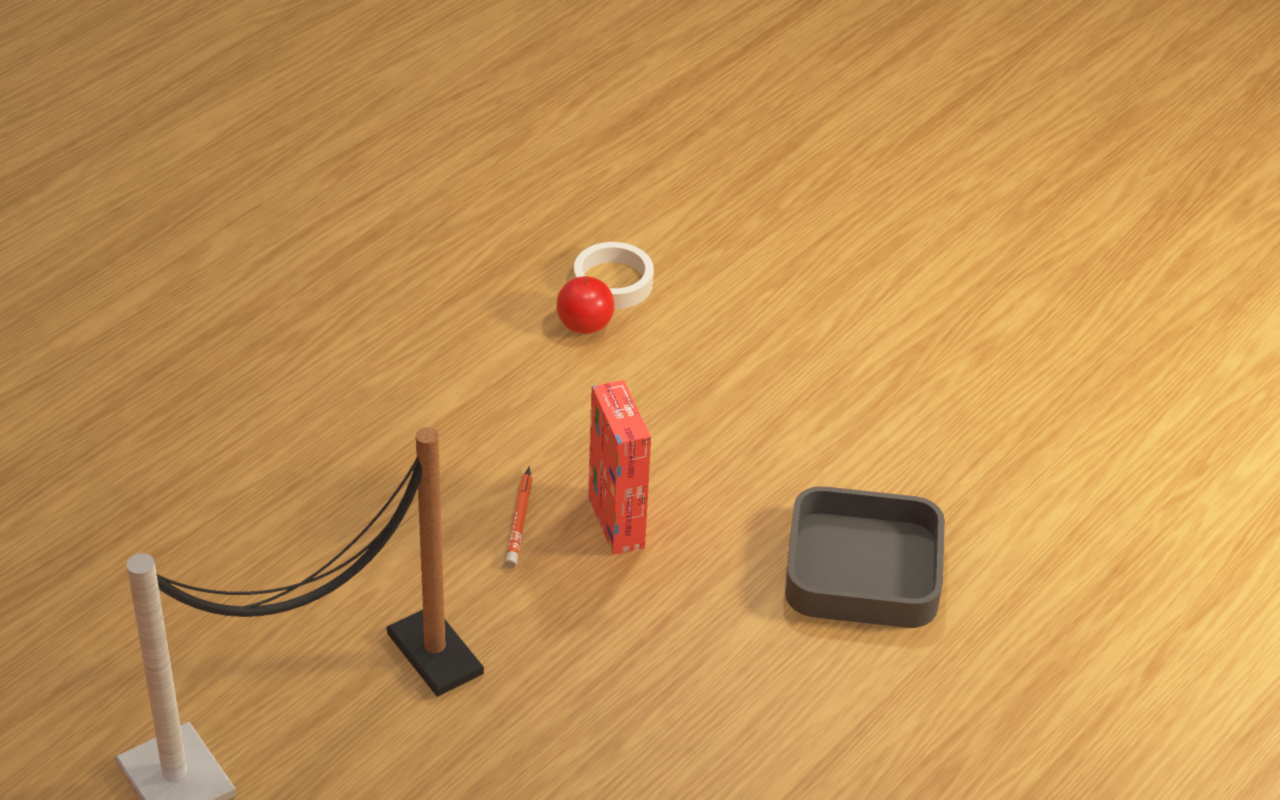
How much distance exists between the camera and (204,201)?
2929 mm

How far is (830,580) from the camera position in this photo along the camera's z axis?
250.7cm

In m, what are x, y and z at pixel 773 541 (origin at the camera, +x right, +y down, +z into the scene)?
(0.144, 0.153, 2.549)

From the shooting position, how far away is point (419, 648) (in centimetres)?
240.4

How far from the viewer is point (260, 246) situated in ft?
9.419

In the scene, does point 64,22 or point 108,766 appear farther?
point 64,22

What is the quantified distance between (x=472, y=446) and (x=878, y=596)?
0.498m

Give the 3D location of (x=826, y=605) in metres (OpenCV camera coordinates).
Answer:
(0.194, 0.214, 2.457)

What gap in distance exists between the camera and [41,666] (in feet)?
7.835

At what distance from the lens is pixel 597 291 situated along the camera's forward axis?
8.994 feet

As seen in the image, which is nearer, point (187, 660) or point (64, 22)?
point (187, 660)

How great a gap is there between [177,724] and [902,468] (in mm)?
868

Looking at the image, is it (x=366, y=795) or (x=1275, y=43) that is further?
(x=1275, y=43)

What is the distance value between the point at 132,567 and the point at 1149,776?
1012 mm

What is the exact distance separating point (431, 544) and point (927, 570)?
56.2 cm

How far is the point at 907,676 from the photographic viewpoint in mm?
2420

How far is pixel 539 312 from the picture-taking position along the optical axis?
2.802 m

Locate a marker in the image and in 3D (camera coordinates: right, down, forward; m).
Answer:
[519,519], at (-0.130, 0.129, 2.542)
